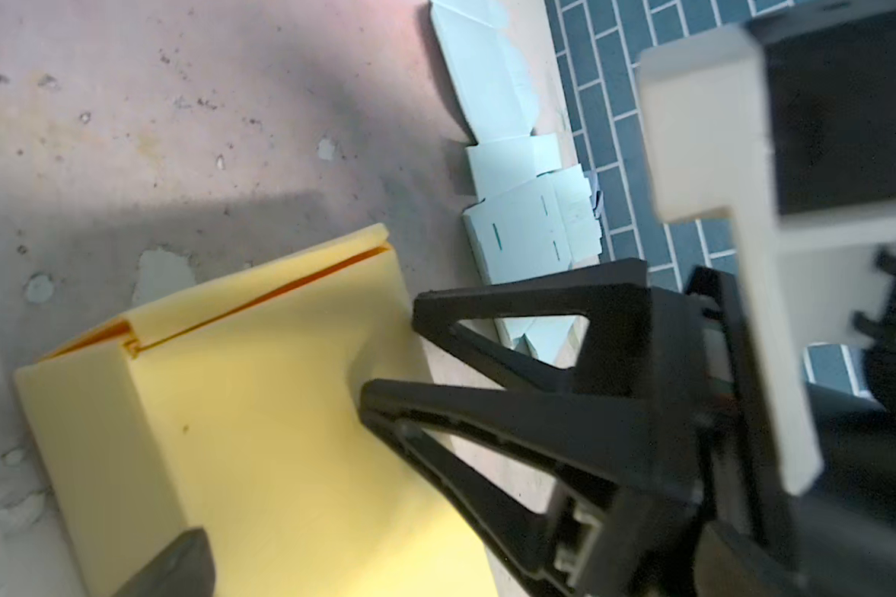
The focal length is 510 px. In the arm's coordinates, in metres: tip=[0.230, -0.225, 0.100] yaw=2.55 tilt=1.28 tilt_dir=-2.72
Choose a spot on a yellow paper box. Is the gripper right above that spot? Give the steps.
Yellow paper box: at (193, 421)
Spot straight below the gripper: (261, 551)
Gap right in the picture ≈ -0.024 m
Gap up in the picture ≈ 0.023 m
Picture right, in the arm's axes = (cos(yaw), sin(yaw)) = (cos(2.55), sin(2.55)) = (-0.830, 0.558)
Picture up, in the arm's axes = (-sin(yaw), cos(yaw)) = (-0.558, -0.830)
Move = gap right * picture right + gap up * picture up = -0.024 * (-0.830, 0.558) + 0.023 * (-0.558, -0.830) = (0.007, -0.032) m
New position = tip + move = (0.230, -0.225) + (0.007, -0.032) = (0.237, -0.257) m
Distance to move = sqrt(0.007^2 + (-0.032)^2) = 0.033 m
Lined up (within 0.02 m)? 0.033 >= 0.02, so no
